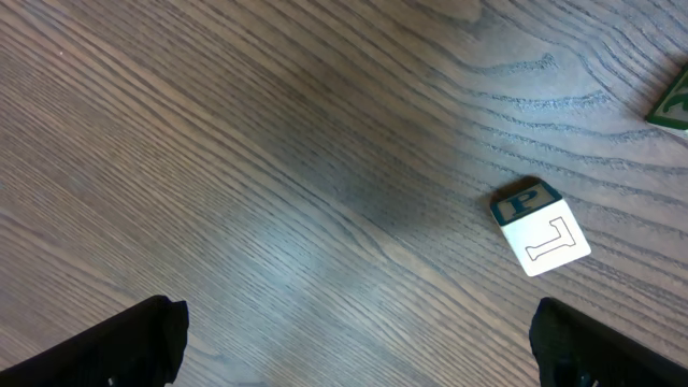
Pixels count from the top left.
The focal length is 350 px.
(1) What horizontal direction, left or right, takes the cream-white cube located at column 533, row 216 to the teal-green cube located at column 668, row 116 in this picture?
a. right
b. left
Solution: a. right
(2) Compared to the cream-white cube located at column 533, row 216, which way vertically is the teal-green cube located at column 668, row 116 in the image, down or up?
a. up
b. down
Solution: a. up
